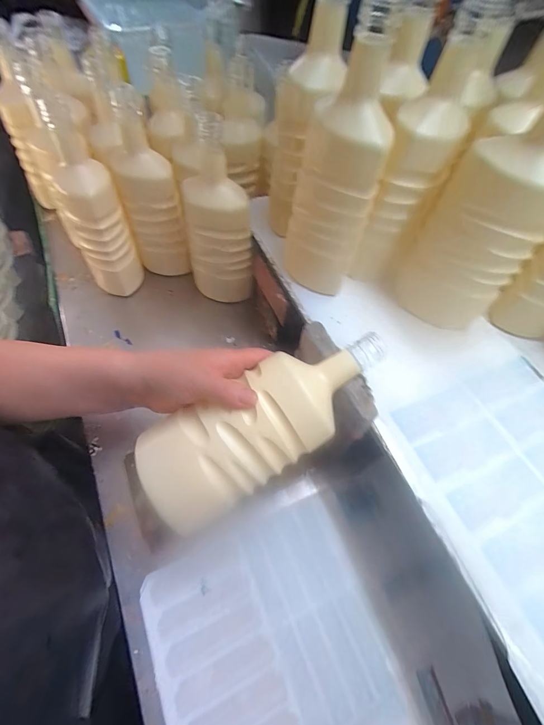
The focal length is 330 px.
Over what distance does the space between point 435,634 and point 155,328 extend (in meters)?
0.53

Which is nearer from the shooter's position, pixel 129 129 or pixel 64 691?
pixel 64 691

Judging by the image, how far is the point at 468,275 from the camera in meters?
0.35

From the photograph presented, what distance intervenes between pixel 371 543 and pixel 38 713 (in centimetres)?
31.5

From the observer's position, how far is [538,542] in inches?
11.10

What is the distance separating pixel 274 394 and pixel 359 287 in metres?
0.21

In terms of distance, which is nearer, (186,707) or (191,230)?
(186,707)

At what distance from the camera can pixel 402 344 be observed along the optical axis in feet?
1.30

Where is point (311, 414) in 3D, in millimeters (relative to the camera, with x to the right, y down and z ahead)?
(36, 47, 299)

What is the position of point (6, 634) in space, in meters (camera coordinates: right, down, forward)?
(-0.159, 0.163, 0.199)

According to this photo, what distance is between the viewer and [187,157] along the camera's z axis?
468mm

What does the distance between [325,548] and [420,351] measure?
0.835ft

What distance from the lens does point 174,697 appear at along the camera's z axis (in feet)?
1.00

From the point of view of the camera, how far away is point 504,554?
0.905 ft

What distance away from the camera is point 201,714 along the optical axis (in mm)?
302

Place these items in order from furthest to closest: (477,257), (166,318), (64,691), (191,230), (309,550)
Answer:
(166,318), (191,230), (309,550), (477,257), (64,691)

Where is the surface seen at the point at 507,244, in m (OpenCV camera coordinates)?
(0.226, -0.113, 0.318)

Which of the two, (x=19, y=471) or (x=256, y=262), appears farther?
(x=256, y=262)

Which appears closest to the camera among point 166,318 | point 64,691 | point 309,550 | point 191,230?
point 64,691

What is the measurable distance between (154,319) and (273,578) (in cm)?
40.5

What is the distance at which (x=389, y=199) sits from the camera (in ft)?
1.16

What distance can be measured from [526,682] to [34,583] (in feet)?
1.14

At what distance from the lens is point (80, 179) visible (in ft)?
1.31
